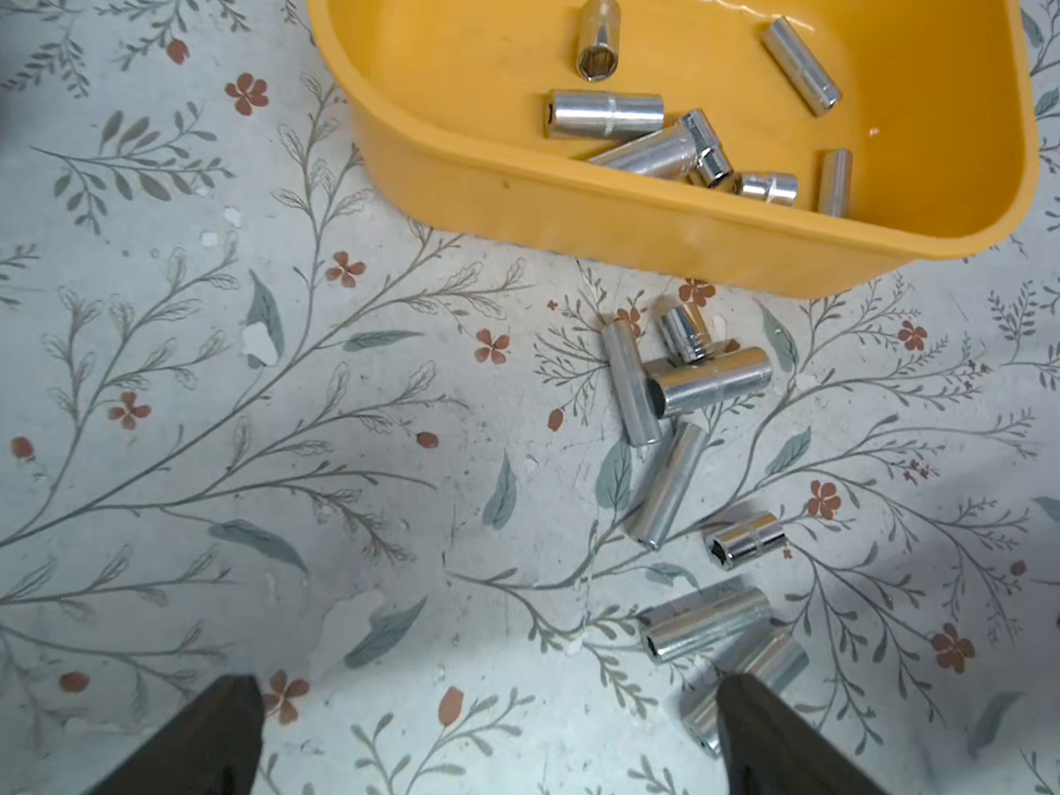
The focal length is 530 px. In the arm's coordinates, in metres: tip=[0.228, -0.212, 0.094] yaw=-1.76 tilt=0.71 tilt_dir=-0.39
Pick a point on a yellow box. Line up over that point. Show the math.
Yellow box: pixel (444, 24)
Where the gripper would land: (461, 623)
Offset right in the image ~ -0.010 m
Offset up in the image ~ 0.227 m
Image right, in the arm's axes = (cos(yaw), sin(yaw)) = (cos(-1.76), sin(-1.76)) = (-0.188, -0.982)
Image up, in the arm's axes = (-sin(yaw), cos(yaw)) = (0.982, -0.188)
Move = offset right * image right + offset up * image up = -0.010 * (-0.188, -0.982) + 0.227 * (0.982, -0.188) = (0.225, -0.033) m
Target = tip + move = (0.228, -0.212) + (0.225, -0.033) = (0.453, -0.245) m
Length of the move = sqrt(0.225**2 + (-0.033)**2) = 0.227 m
Lined up before the move (within 0.02 m)? 0.227 >= 0.02, so no
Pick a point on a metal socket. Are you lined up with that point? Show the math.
Metal socket: pixel (794, 56)
Where the gripper would land: (461, 623)
Offset right in the image ~ 0.149 m
Offset up in the image ~ 0.227 m
Image right, in the arm's axes = (cos(yaw), sin(yaw)) = (cos(-1.76), sin(-1.76)) = (-0.188, -0.982)
Image up, in the arm's axes = (-sin(yaw), cos(yaw)) = (0.982, -0.188)
Move = offset right * image right + offset up * image up = 0.149 * (-0.188, -0.982) + 0.227 * (0.982, -0.188) = (0.195, -0.189) m
Target = tip + move = (0.228, -0.212) + (0.195, -0.189) = (0.423, -0.401) m
Length of the move = sqrt(0.195**2 + (-0.189)**2) = 0.272 m
Lined up (within 0.02 m)? 0.272 >= 0.02, so no
